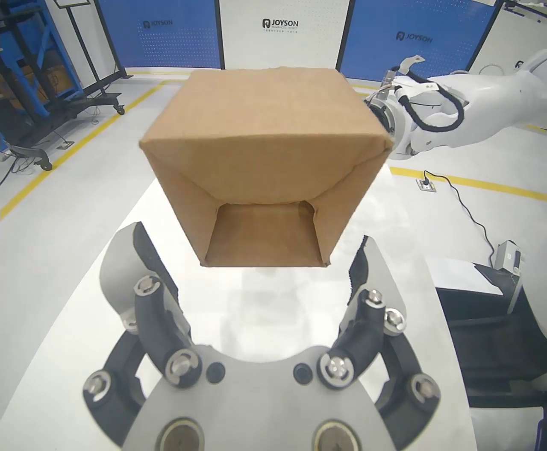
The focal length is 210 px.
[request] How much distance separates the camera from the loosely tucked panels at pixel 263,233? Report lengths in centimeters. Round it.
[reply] 11 centimeters
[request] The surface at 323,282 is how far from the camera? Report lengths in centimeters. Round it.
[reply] 34 centimeters
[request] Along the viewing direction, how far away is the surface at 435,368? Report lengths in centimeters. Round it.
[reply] 27 centimeters
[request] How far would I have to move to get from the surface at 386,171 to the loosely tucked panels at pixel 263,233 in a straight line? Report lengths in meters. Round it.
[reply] 0.58 meters
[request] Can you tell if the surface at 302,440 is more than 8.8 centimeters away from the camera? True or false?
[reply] False
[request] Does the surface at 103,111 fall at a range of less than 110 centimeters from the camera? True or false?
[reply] False
